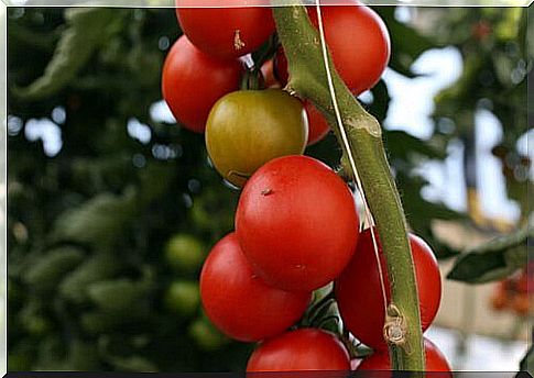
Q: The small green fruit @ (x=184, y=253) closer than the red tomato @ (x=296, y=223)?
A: no
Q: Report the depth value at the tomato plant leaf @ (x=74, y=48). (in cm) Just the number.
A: 114
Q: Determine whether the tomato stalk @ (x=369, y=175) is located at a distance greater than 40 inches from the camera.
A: no
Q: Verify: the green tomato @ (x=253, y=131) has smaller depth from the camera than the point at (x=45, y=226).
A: yes
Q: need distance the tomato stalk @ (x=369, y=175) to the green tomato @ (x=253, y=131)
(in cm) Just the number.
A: 10
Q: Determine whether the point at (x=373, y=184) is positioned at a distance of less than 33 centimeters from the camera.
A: no
